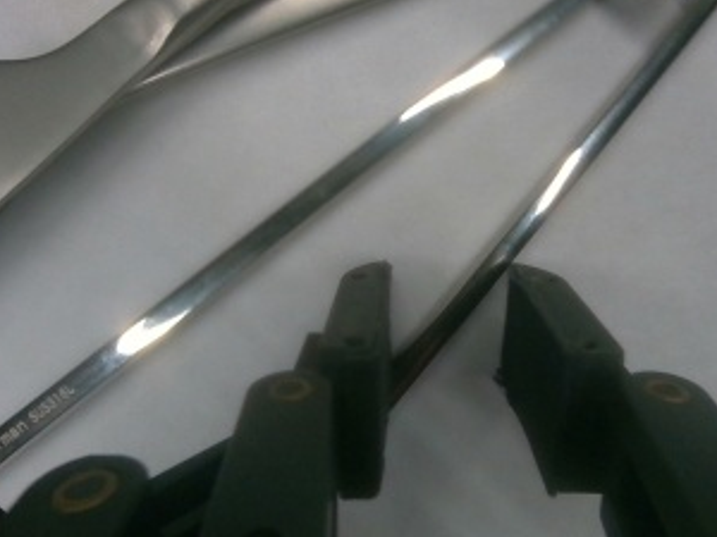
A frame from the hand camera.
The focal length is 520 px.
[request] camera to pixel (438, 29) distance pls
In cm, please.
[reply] 10.3cm.
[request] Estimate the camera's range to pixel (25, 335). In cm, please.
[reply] About 11.7cm from the camera.
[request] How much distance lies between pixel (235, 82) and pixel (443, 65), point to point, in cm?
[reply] Straight line: 4.2cm.
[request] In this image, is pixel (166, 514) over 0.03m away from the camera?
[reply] yes
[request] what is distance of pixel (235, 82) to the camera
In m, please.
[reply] Its depth is about 0.107m.
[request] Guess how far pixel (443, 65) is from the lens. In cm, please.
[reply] 10.3cm from the camera.
